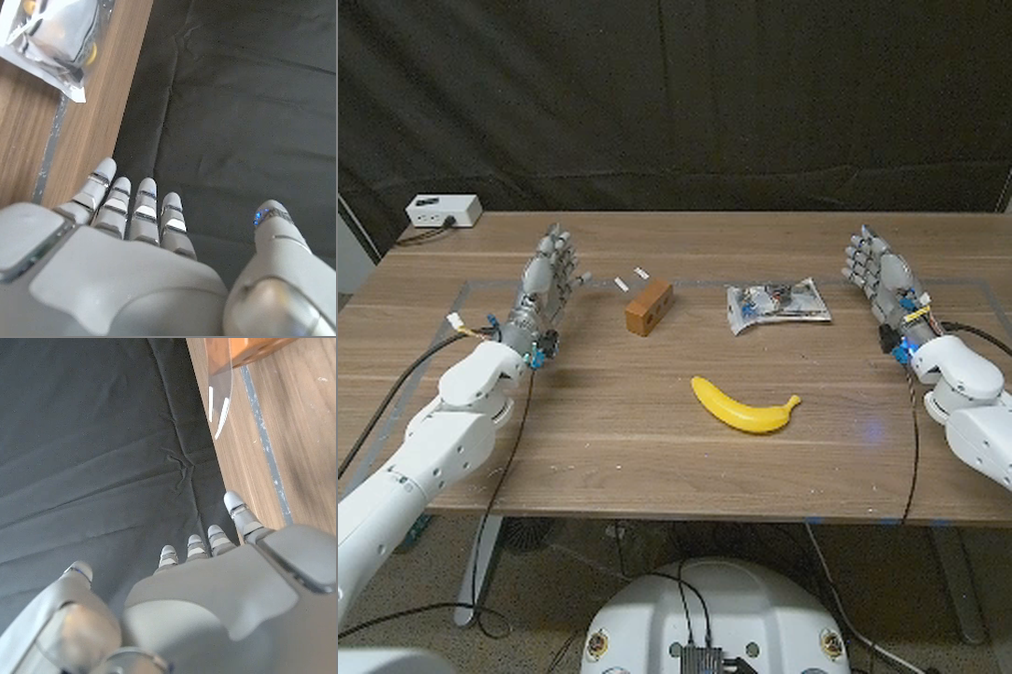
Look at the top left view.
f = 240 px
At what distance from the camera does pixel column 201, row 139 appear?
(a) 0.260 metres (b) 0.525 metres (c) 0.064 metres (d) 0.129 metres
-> b
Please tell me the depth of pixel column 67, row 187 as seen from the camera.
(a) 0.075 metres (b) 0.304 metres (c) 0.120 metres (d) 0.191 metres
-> b
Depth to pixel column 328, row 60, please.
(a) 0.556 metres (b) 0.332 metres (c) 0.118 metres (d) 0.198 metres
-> a
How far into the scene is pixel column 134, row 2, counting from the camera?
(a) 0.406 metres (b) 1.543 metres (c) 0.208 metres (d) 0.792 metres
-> a
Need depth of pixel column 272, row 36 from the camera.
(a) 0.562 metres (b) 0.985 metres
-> a
